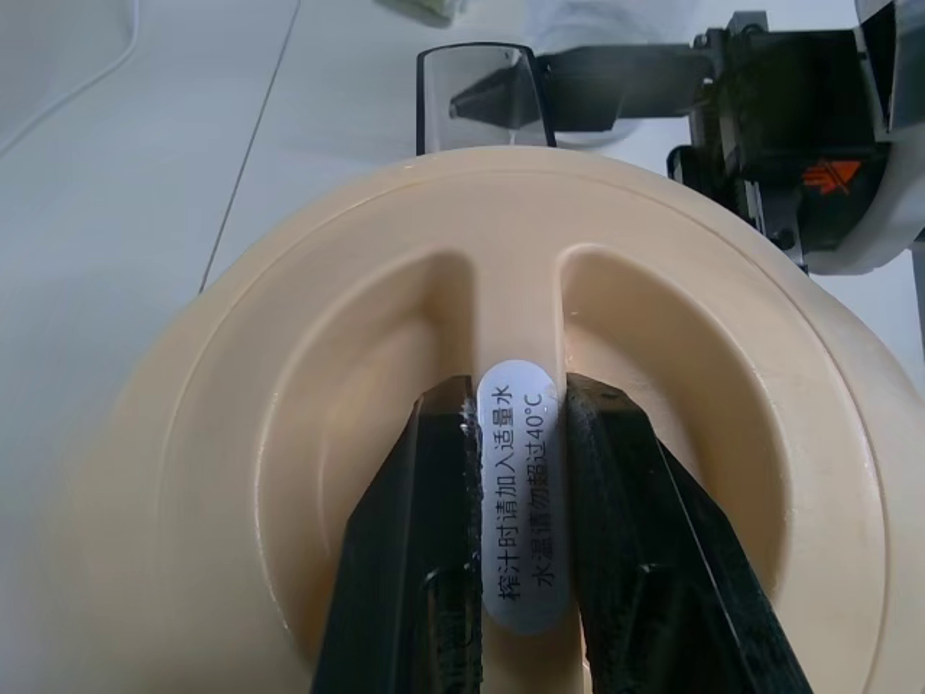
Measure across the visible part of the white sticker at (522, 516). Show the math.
Actual size ≈ 4.1 cm
Opposite edges: (516, 360), (528, 633)
Apparent size = √((528 - 516)² + (633 - 360)²) = 273 px
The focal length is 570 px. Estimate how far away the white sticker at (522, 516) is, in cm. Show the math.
Distance = focal length × actual size / apparent size = 570 × 4.1 / 273 = 8.6 cm
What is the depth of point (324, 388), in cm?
10.7
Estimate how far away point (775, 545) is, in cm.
8.9
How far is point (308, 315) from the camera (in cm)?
10.4
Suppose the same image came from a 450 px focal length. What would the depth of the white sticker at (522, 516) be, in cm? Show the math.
Distance = focal length × actual size / apparent size = 450 × 4.1 / 273 = 6.8 cm
